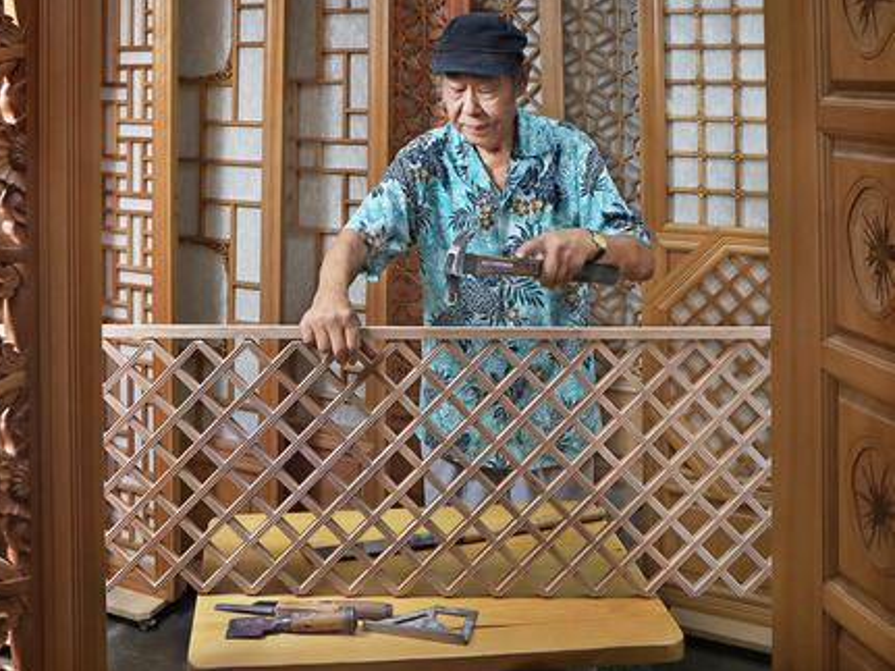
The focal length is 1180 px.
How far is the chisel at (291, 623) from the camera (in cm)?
202.7
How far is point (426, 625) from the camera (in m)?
2.037
